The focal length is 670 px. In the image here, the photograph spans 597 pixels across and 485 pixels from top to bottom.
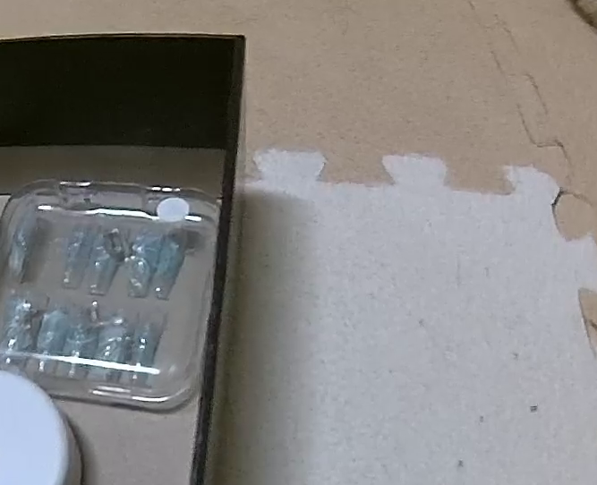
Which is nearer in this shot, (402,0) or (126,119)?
(126,119)

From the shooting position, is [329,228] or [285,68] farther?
[285,68]

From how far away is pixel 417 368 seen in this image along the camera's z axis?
196 millimetres

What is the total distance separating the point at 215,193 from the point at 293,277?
1.42 inches

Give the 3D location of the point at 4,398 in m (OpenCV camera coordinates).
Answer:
(-0.077, 0.039, 0.158)

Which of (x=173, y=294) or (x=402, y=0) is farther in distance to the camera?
(x=402, y=0)

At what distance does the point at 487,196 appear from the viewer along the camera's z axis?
9.57 inches

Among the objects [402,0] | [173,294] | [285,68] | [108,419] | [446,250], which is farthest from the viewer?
[402,0]

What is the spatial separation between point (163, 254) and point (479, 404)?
106mm

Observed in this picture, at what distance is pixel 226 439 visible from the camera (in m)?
0.18

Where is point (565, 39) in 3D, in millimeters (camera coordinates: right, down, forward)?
(141, -112, 322)

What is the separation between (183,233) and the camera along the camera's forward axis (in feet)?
0.68

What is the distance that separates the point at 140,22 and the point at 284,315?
0.17 m

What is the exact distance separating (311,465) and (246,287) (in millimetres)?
61

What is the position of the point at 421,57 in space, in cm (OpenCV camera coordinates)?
(5.7, -8.5, 29.4)

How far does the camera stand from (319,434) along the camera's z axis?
0.18 metres

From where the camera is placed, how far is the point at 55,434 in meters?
0.15

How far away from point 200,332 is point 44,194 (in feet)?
0.24

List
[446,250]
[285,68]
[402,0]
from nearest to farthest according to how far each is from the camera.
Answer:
[446,250]
[285,68]
[402,0]

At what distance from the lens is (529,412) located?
0.626 feet

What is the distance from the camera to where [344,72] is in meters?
0.28

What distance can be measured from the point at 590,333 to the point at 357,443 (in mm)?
93

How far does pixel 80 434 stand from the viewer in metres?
0.17
